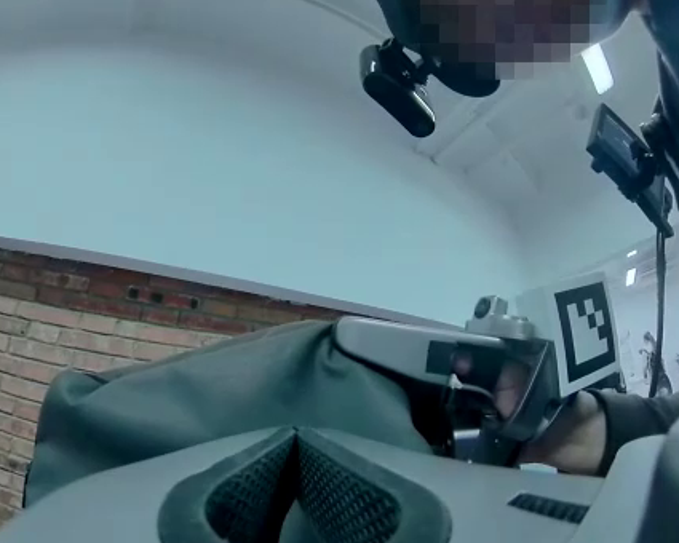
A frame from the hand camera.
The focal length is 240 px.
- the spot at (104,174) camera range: 54.6 centimetres
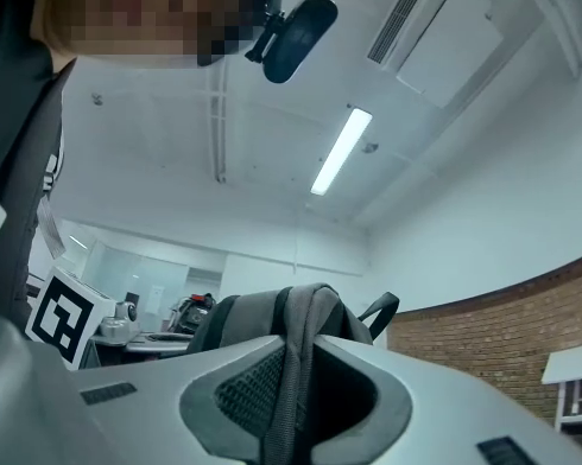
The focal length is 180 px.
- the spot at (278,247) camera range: 287.7 centimetres
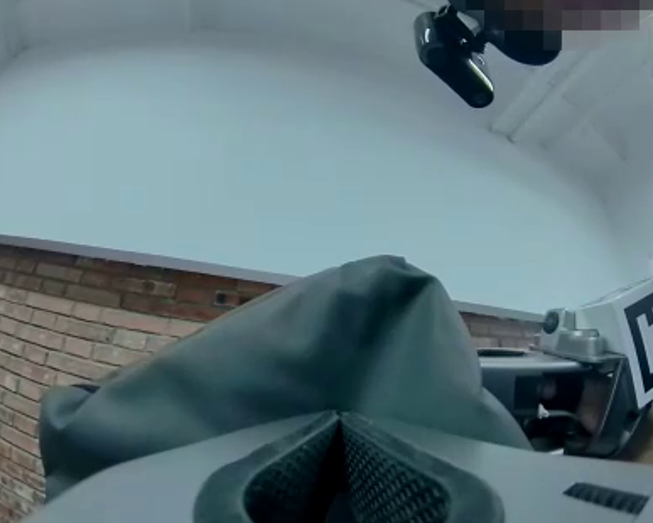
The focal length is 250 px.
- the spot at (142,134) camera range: 84.4 centimetres
